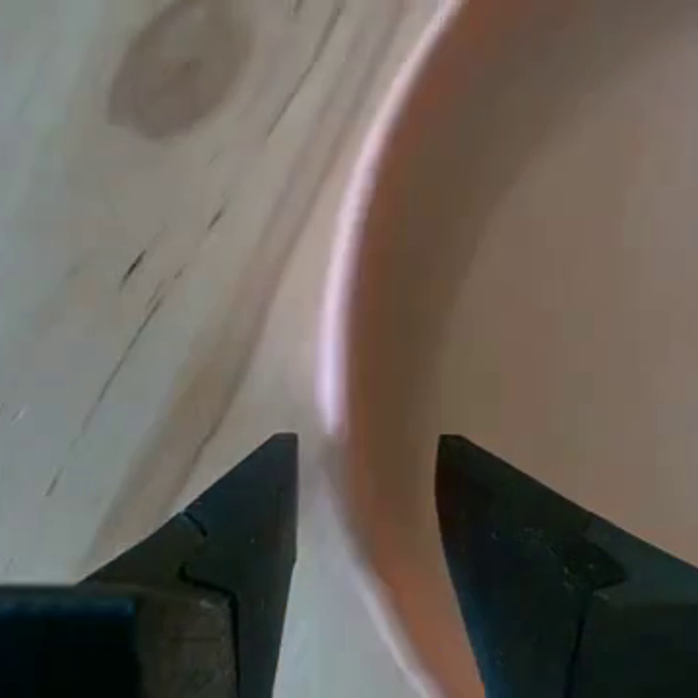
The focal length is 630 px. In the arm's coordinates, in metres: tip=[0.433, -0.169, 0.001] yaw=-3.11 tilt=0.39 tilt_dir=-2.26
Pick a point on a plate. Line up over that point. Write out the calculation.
Plate: at (664, 349)
Going straight down, the gripper lands at: (361, 454)
Gap right in the picture ≈ 0.069 m
Gap up in the picture ≈ 0.019 m
Picture right, in the arm's axes = (cos(yaw), sin(yaw)) = (cos(-3.11), sin(-3.11)) = (-1.000, -0.032)
Picture up, in the arm's axes = (-sin(yaw), cos(yaw)) = (0.032, -1.000)
Move = gap right * picture right + gap up * picture up = 0.069 * (-1.000, -0.032) + 0.019 * (0.032, -1.000) = (-0.068, -0.021) m
Target = tip + move = (0.433, -0.169) + (-0.068, -0.021) = (0.365, -0.190) m
Length of the move = sqrt((-0.068)^2 + (-0.021)^2) = 0.071 m
Lined up before the move (within 0.02 m)? 0.071 >= 0.02, so no
